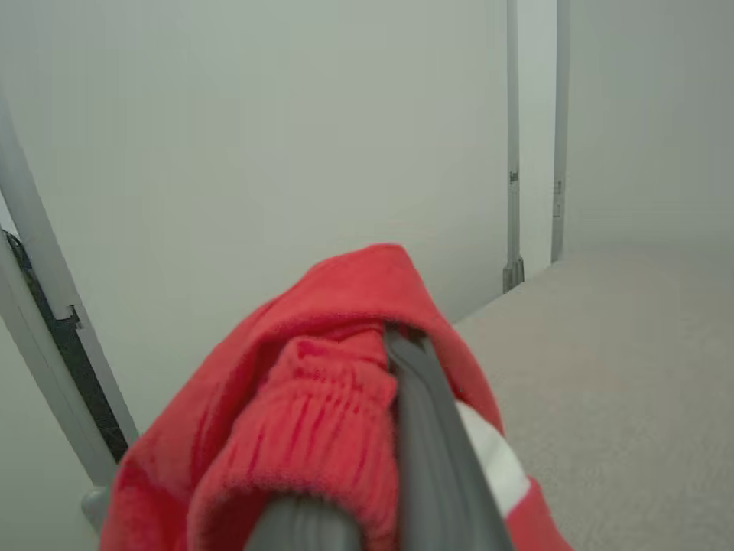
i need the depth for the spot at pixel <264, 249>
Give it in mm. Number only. 601
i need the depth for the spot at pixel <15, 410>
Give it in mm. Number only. 444
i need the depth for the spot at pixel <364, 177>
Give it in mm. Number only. 692
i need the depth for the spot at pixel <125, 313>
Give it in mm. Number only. 500
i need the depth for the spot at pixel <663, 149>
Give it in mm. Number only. 750
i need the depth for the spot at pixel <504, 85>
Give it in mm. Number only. 897
